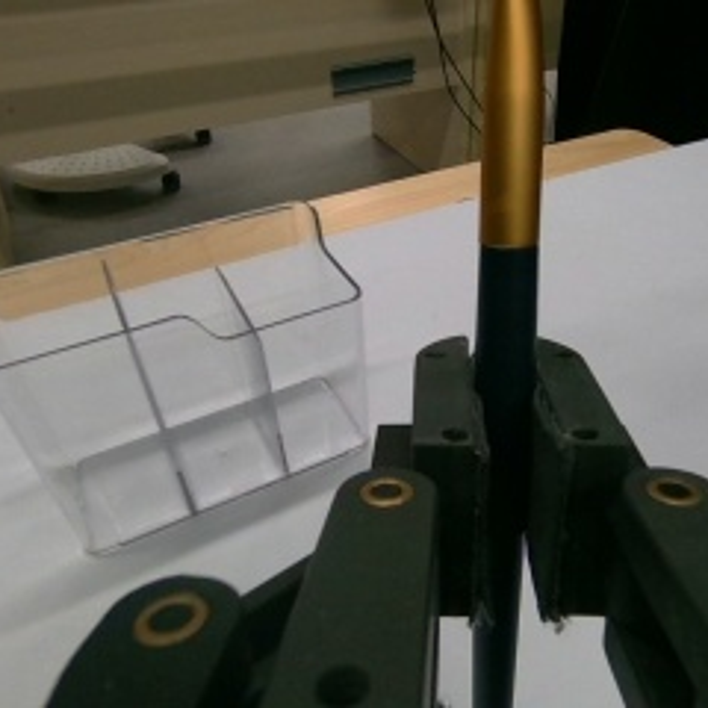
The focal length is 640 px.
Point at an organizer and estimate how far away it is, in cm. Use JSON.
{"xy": [169, 346], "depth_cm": 21.6}
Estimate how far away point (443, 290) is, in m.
0.401
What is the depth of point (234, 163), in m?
1.965
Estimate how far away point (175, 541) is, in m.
0.261
